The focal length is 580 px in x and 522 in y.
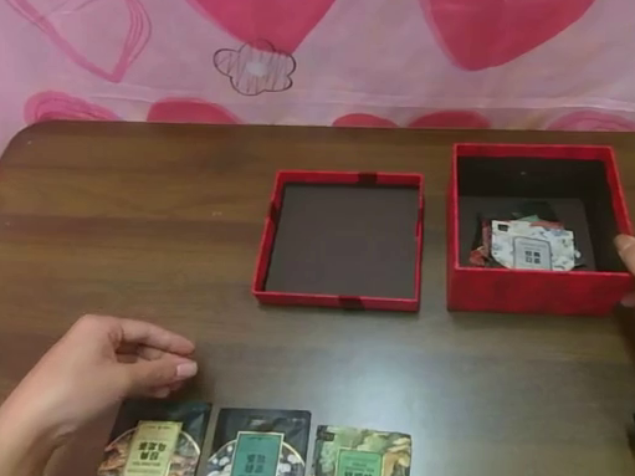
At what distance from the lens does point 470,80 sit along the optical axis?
0.58 metres

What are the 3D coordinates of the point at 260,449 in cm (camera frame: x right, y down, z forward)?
(-4.4, 18.8, 49.1)

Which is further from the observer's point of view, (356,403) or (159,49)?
(159,49)

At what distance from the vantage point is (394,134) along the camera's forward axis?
679 mm

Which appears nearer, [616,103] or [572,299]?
[572,299]

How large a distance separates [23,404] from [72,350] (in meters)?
0.05

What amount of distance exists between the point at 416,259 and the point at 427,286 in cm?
4.1

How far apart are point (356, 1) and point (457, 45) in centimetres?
11.0

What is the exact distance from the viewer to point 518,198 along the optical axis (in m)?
0.59

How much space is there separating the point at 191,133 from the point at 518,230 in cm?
41.0

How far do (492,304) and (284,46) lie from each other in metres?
0.35

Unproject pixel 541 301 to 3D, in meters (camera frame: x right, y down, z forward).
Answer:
(0.195, 0.061, 0.494)

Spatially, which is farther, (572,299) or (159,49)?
(159,49)

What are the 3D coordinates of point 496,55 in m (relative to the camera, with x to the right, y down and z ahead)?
(0.176, -0.200, 0.540)

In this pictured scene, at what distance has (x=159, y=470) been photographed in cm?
49.2

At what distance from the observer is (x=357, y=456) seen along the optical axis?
0.48 m

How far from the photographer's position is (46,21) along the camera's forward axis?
23.86 inches

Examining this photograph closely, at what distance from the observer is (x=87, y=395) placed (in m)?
0.42

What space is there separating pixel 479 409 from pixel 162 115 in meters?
0.51

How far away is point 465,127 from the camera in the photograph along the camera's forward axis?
65.5cm

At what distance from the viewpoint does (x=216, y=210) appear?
63.8cm
